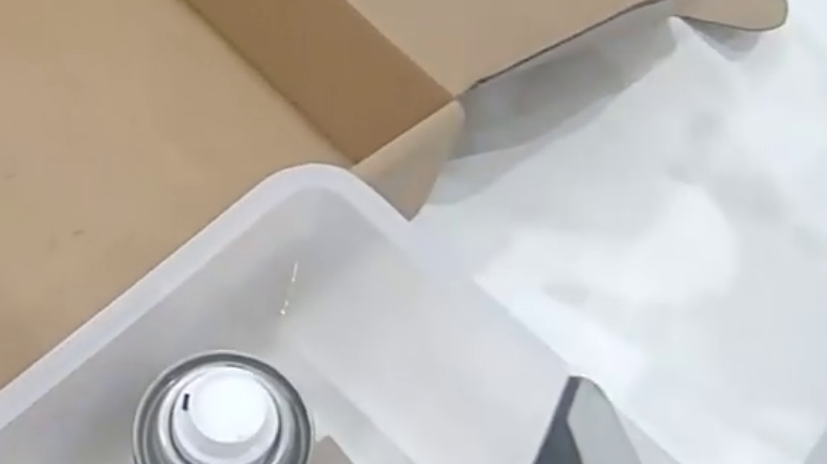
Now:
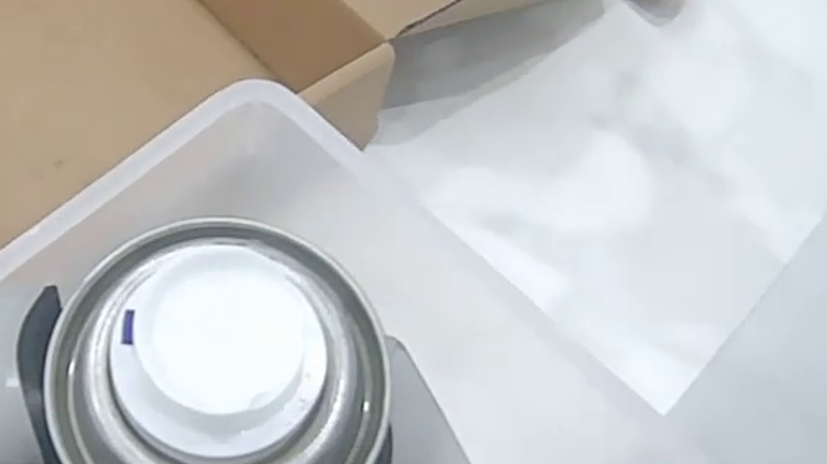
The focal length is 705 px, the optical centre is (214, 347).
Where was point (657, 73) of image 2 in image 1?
[737, 115]
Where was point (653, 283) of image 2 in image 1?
[745, 360]
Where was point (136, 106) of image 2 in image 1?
[160, 163]
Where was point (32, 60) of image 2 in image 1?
[43, 112]
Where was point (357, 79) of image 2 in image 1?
[421, 145]
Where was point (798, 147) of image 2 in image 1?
out of view
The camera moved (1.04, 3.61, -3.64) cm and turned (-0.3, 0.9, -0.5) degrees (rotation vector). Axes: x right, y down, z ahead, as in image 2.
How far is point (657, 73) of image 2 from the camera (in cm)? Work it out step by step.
Match in image 1: (737, 115)
Lens distortion: too large to triangulate
Estimated depth ≈ 37.1 cm
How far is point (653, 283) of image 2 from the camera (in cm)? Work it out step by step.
Match in image 1: (745, 360)
Lens distortion: too large to triangulate
Estimated depth ≈ 32.4 cm
